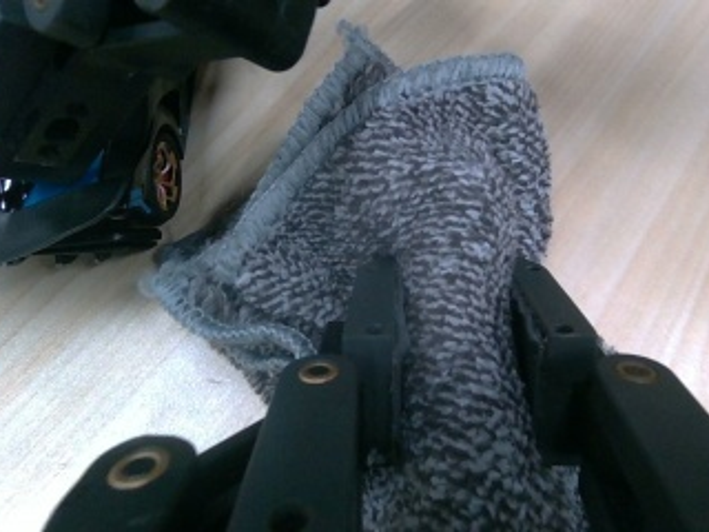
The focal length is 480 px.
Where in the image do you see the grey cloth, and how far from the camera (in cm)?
[453,222], 8.0 cm

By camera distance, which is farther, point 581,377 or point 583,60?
point 583,60

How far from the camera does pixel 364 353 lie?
0.218 ft

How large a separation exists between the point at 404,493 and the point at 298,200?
5.5 cm

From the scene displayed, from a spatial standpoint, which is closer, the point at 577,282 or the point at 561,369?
the point at 561,369

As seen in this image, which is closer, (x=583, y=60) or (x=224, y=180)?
(x=224, y=180)

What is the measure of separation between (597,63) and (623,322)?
94 mm

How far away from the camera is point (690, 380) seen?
0.127m

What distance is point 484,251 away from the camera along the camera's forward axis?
0.078m

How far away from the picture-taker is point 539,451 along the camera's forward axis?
0.225 ft

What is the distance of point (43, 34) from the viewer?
7.4 centimetres

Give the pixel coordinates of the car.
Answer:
(54,142)

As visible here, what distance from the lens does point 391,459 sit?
0.216 feet

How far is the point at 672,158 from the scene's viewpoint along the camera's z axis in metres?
0.151

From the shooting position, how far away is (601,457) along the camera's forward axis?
0.058m

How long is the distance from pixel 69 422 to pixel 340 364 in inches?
3.29

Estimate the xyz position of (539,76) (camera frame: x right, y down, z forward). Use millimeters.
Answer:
(63, -65, 159)

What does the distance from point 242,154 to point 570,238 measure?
0.099 meters

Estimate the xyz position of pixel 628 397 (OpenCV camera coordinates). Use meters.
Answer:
(0.034, 0.017, 0.057)
